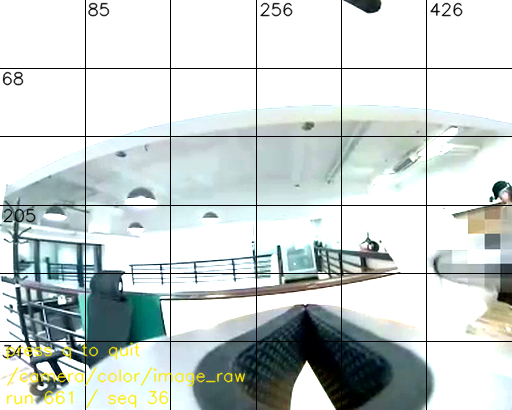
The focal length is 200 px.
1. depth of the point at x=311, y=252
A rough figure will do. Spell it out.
Twenty-three feet
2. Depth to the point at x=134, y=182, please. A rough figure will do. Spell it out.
Eighteen feet
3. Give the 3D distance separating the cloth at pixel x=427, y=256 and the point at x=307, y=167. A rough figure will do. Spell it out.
Nineteen feet
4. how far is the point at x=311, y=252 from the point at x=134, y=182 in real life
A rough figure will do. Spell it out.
Twenty feet
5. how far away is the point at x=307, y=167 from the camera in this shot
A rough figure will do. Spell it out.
Eighteen feet
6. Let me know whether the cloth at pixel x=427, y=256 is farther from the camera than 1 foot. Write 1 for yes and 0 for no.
0
